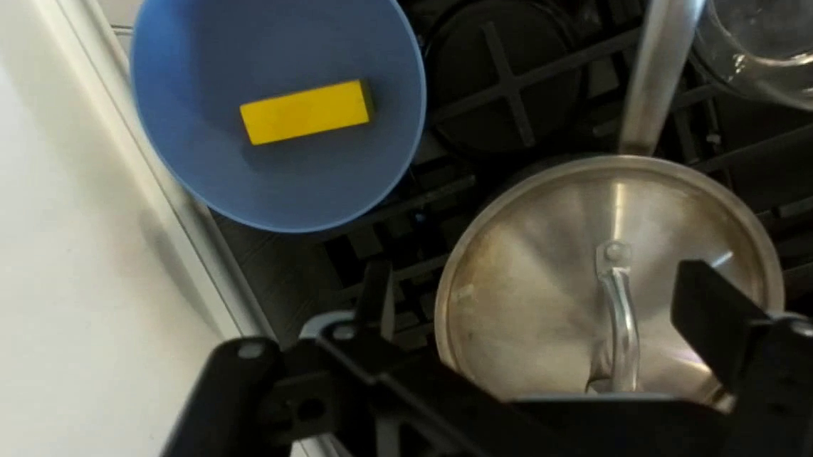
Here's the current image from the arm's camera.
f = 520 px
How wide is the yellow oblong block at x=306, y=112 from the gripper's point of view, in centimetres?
2.8 cm.
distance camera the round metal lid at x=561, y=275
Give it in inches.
12.0 in.
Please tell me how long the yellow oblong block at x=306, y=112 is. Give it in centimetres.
8.3 cm.
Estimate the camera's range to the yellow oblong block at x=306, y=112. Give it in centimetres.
33.8 cm.
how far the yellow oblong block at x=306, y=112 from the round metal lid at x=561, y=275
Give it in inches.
7.5 in.
